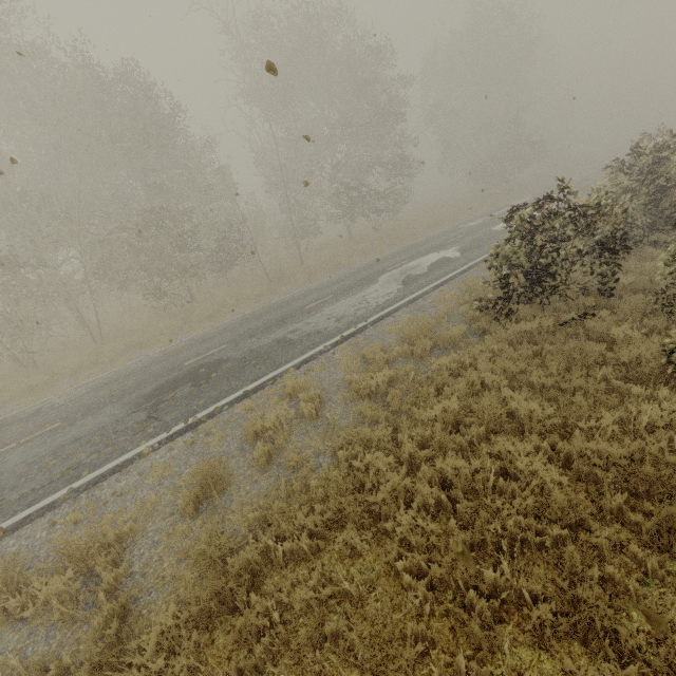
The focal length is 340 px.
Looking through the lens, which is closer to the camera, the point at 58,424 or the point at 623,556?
the point at 623,556

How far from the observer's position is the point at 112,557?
4.85m

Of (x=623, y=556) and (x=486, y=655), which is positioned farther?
(x=623, y=556)

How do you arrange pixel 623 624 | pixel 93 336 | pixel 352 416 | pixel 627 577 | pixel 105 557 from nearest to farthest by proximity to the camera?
pixel 623 624
pixel 627 577
pixel 105 557
pixel 352 416
pixel 93 336

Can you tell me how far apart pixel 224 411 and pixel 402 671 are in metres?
6.23

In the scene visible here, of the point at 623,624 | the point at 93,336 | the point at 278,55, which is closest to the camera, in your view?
the point at 623,624

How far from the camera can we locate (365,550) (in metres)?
4.22

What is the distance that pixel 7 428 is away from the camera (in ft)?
32.9

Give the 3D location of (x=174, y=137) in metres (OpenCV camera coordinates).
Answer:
(-8.66, -10.62, 17.94)

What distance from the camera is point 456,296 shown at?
1128 cm

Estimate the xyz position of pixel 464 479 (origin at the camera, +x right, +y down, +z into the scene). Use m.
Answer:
(1.74, 1.95, 4.67)

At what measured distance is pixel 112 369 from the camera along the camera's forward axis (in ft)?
45.0

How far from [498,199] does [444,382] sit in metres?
30.0

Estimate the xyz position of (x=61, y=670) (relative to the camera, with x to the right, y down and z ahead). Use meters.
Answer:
(-3.10, 3.73, 3.79)

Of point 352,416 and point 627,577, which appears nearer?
point 627,577

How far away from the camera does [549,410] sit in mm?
5121

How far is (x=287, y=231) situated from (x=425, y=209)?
17.8 m

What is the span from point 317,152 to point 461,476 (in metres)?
31.6

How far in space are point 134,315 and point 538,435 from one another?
75.3 ft

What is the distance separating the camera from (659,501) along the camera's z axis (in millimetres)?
4047

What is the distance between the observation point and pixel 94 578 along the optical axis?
4809 mm

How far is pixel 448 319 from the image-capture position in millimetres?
9922
